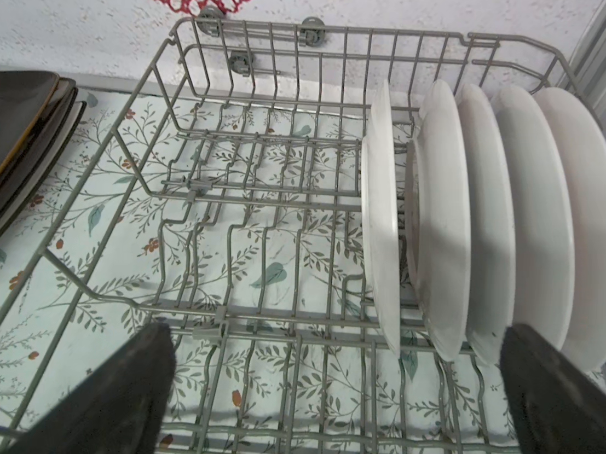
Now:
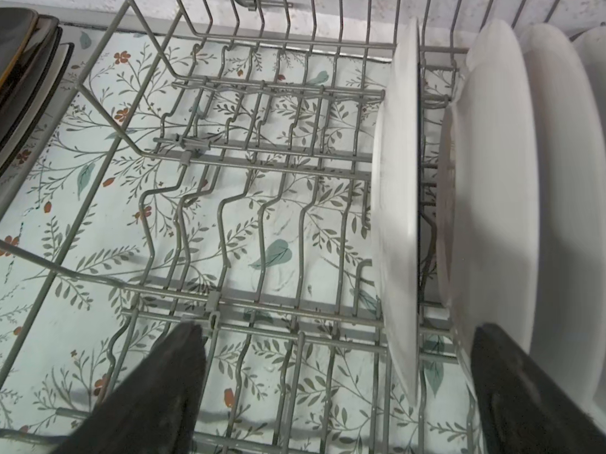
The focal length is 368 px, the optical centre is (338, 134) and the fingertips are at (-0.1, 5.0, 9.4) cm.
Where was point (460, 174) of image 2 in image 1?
[421, 200]
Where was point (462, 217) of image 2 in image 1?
[424, 232]
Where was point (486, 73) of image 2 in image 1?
[433, 116]
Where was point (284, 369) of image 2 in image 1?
[285, 369]
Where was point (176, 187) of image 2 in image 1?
[182, 222]
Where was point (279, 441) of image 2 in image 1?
[283, 429]
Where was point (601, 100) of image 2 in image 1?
[505, 135]
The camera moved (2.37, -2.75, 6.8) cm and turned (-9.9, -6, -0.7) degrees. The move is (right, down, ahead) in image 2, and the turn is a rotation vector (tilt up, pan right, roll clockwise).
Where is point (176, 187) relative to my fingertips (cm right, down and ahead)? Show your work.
In image 1: (182, 222)
Lens distortion: small
Corrected for the turn = (182, 222) rotated by (9.9, 6, 0.7) degrees = (228, 153)
Disparity in x = 228 − 176 = 52 px
Pixels from centre = 228 − 338 = -110 px
Depth = (focal length × move right − pixels from centre × move ahead) ÷ disparity = (368 × 2.37 − (-110) × 6.8) ÷ 52 = (872.16 − (-748)) ÷ 52 = 1620.16 ÷ 52 = 31.2 cm
Right of the camera ≈ -13.7 cm
Down from the camera ≈ 4.2 cm
Offset = (right, down, depth) − fingertips = (-13.7, 4.2, 31.2) − (-0.1, 5.0, 9.4) = (-13.6, -0.8, 21.8) cm
Between the fingers? no
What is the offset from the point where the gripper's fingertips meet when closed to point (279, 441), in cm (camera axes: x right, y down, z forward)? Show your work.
In image 1: (283, 429)
Lens distortion: small
Corrected for the turn = (283, 429) rotated by (9.9, 6, 0.7) degrees = (323, 334)
Disparity in y = 334 − 441 = -107 px
Pixels from centre = 334 − 134 = 200 px
Depth = (focal length × move down − pixels from centre × move ahead) ÷ disparity = (368 × (-2.75) − 200 × 6.8) ÷ (-107) = (-1012 − 1360) ÷ (-107) = -2372 ÷ (-107) = 22.2 cm
Right of the camera ≈ -3.6 cm
Down from the camera ≈ 17.4 cm
Offset = (right, down, depth) − fingertips = (-3.6, 17.4, 22.2) − (-0.1, 5.0, 9.4) = (-3.5, 12.4, 12.8) cm
Between the fingers? no
